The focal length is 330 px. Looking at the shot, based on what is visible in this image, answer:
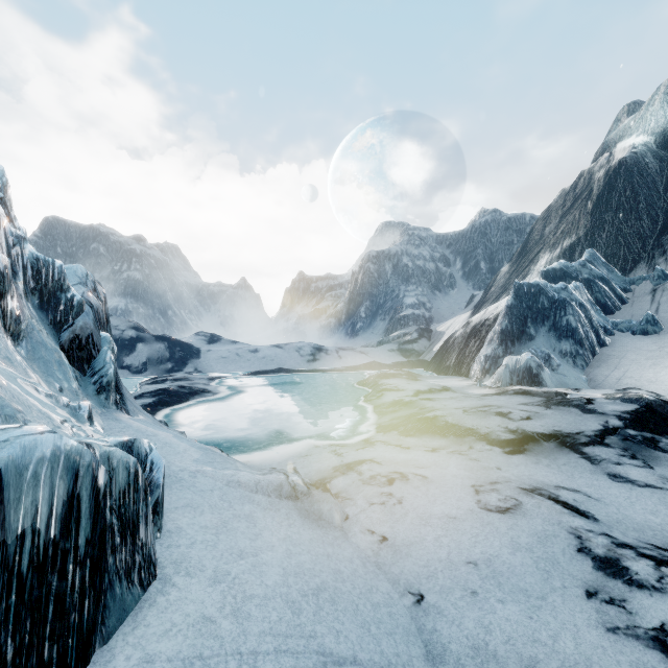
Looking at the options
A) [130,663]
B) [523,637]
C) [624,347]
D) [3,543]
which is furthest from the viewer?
[624,347]

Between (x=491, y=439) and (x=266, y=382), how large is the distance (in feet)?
69.0

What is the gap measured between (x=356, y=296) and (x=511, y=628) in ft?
228

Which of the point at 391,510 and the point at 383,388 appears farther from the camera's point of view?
the point at 383,388

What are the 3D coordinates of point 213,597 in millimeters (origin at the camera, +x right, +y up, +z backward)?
(-1125, -2460, -3117)

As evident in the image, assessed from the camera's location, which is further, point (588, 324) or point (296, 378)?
point (296, 378)

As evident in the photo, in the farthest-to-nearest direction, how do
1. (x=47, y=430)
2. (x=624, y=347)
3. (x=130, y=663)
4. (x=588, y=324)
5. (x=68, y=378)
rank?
(x=588, y=324)
(x=624, y=347)
(x=68, y=378)
(x=130, y=663)
(x=47, y=430)

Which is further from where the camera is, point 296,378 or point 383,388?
point 296,378

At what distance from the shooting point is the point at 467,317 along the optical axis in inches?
1800

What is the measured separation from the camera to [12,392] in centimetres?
480

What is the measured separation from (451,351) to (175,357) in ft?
90.0

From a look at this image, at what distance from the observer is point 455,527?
5641 mm

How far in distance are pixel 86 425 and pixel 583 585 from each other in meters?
7.96

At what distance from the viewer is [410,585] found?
4.25 meters

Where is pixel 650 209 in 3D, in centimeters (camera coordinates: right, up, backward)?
(3157, 1243, -3328)

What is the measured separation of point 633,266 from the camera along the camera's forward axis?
31031 mm

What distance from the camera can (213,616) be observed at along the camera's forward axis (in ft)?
9.50

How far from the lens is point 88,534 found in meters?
2.11

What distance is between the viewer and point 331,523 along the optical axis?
5.54m

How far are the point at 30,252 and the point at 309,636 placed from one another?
9577 mm

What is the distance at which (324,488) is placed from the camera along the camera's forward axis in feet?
19.9

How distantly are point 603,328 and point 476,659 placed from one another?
27.8m

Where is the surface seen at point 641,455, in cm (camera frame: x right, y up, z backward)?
(780, -309, -848)
